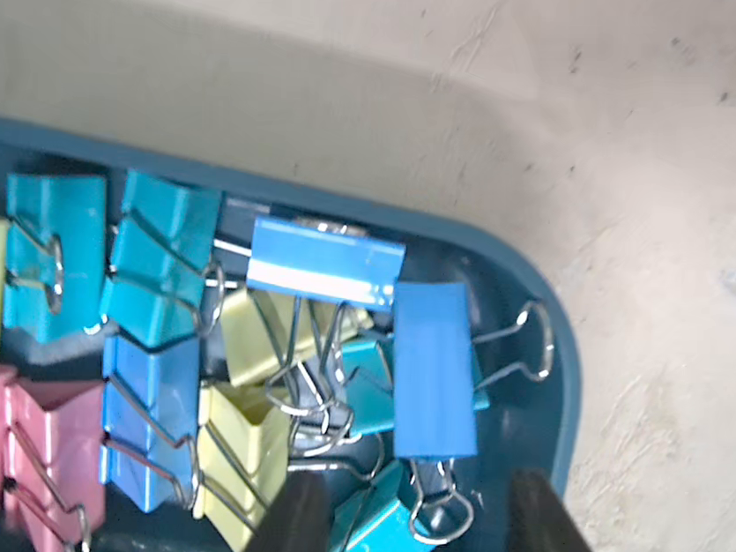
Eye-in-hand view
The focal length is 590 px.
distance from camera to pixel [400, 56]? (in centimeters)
Roughly 22 cm
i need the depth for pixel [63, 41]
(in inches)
Roughly 9 in
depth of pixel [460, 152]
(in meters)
Roughly 0.23 m
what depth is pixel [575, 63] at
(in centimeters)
Roughly 22 cm
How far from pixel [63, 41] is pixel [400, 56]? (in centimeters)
Roughly 13 cm
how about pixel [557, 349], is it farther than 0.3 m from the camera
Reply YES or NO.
NO
